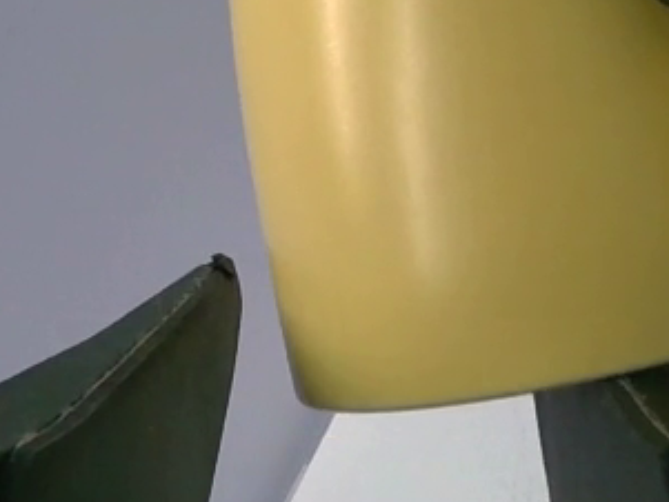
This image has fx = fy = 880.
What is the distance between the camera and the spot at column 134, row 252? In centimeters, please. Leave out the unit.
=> 66.5
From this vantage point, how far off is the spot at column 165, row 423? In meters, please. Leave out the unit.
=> 0.115
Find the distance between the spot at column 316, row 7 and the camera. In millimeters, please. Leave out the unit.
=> 110
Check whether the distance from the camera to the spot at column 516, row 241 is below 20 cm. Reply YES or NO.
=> YES.
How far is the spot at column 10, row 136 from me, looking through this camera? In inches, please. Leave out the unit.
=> 23.9
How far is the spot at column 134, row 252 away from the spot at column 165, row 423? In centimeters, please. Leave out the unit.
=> 56.4
